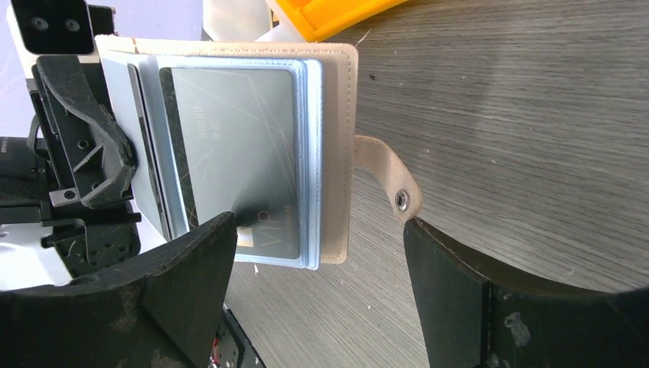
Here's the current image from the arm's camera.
(1) Would you say point x=484, y=207 is behind point x=50, y=258, depth-wise, from the camera's view? Answer yes or no.
Solution: no
(2) Report the depth difference of point x=14, y=228 with respect to point x=432, y=62. I need it in cm. Round it.
Solution: 8
(3) Tell me how far into the scene point x=562, y=121 sits, measured from the camera. I need it in cm. Round it.
Solution: 16
(4) Looking at this photo, what's the depth of point x=159, y=33, in cm? Round it.
Solution: 60
(5) How far is point x=519, y=264 from where the picture was taken, in cm? Round it.
Solution: 18
(6) How far apart, point to point, are point x=484, y=207 and point x=159, y=33, in cm? Round it.
Solution: 64
